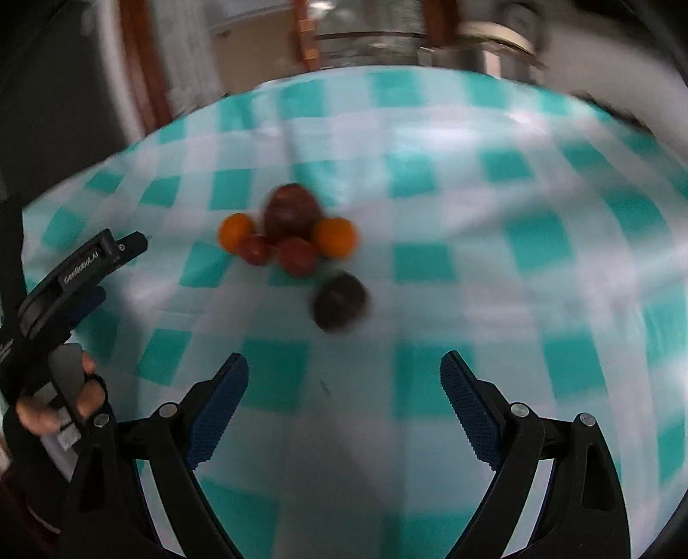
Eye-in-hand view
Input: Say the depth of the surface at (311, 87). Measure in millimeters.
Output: 249 mm.
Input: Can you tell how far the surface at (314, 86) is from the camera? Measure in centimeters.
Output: 24.9 cm.
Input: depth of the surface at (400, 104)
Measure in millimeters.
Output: 246 mm.
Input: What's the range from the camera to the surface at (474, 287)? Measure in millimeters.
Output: 200 mm.
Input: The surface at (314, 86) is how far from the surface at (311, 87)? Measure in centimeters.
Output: 0.3 cm.
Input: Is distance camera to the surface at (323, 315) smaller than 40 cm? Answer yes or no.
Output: Yes.
